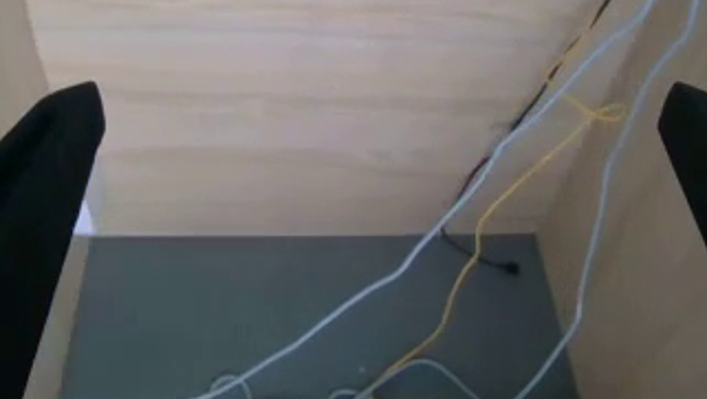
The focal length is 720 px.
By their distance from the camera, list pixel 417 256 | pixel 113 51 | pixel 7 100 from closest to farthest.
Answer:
1. pixel 7 100
2. pixel 113 51
3. pixel 417 256

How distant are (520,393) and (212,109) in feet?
1.88

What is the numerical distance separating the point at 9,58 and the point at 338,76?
36.2cm

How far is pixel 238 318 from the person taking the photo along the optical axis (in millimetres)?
1048

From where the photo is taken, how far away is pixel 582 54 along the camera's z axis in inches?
34.17

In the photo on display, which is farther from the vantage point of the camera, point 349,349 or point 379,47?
point 349,349

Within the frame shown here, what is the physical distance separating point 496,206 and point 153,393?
0.55 meters

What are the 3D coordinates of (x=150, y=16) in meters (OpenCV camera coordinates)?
(-0.219, -0.195, 0.768)

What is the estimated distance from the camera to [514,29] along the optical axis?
2.750 ft

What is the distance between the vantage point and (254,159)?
977 mm

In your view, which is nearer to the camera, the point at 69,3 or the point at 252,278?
the point at 69,3

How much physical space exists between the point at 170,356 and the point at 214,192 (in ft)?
0.75

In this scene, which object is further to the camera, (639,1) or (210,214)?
(210,214)

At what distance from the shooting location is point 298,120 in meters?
0.93

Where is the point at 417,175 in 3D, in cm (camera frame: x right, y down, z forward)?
(8.8, -3.2, 103.9)

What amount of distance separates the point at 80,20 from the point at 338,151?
371 millimetres

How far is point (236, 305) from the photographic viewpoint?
1058mm

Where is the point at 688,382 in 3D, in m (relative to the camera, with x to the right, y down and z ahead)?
(0.360, 0.197, 0.820)

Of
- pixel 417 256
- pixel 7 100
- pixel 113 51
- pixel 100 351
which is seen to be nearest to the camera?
pixel 7 100

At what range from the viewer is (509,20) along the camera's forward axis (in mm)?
825

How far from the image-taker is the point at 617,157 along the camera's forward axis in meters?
0.92

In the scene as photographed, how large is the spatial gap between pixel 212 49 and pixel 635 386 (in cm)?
64.5

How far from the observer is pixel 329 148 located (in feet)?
3.20
